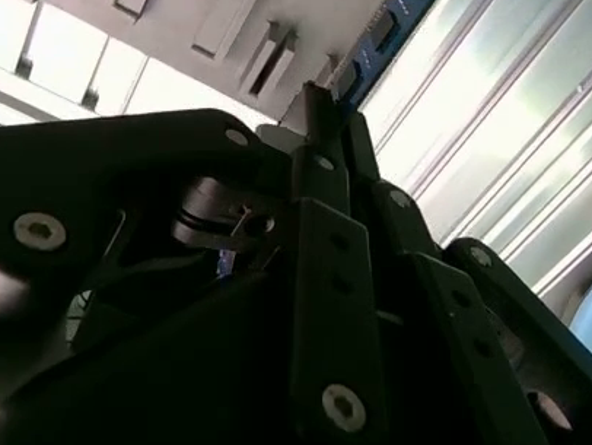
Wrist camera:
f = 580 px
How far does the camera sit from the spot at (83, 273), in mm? Maybe 73 mm.
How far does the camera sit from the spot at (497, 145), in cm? Around 33.7 cm.
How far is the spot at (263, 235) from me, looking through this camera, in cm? It's about 10.8 cm away.
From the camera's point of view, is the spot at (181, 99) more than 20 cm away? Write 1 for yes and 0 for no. 1
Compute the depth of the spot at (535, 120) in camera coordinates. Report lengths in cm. Maybe 32.7 cm.
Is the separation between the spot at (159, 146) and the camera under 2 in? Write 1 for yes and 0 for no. 0
